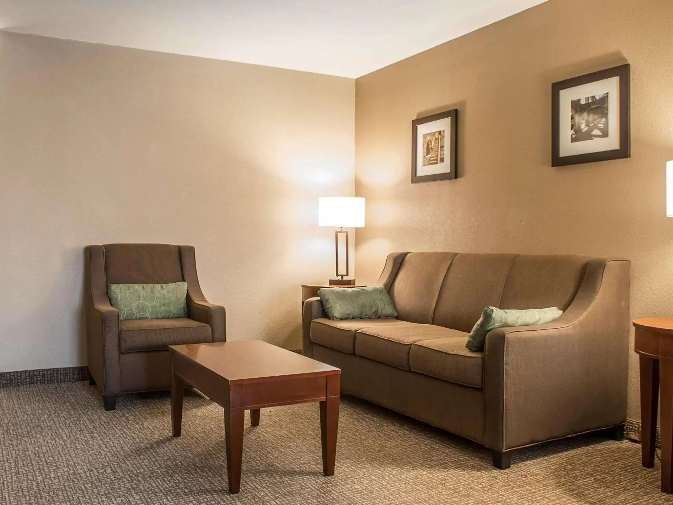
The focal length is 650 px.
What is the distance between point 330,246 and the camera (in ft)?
18.9

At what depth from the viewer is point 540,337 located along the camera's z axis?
117 inches

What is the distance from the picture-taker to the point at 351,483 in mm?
2707

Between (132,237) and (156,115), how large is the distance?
949 mm

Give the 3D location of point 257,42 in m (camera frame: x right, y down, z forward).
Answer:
(-0.57, -1.53, 4.76)

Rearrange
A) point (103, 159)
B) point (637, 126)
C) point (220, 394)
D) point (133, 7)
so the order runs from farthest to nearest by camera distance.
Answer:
point (103, 159) > point (133, 7) > point (637, 126) > point (220, 394)

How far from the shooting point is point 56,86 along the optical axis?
15.2 feet

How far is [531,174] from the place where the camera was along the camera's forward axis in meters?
4.00

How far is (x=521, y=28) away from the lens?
4.08 m

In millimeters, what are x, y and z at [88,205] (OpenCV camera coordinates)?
(-1794, -338, 4741)

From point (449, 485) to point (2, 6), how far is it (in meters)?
3.74

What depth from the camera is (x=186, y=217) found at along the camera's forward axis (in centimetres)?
509

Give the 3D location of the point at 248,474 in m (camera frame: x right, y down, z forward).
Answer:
(-0.38, 0.95, 2.80)

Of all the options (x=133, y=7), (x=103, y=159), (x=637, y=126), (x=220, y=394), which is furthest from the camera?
(x=103, y=159)

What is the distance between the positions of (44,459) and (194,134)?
9.39 feet

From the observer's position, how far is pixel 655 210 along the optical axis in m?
3.29

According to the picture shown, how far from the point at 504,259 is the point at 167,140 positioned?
271 centimetres

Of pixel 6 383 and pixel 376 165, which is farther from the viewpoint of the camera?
pixel 376 165

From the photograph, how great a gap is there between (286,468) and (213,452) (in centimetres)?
41

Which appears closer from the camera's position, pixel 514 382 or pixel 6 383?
pixel 514 382

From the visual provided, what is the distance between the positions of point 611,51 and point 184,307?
309cm

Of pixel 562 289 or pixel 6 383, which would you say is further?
pixel 6 383

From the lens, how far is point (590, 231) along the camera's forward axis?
11.9 feet
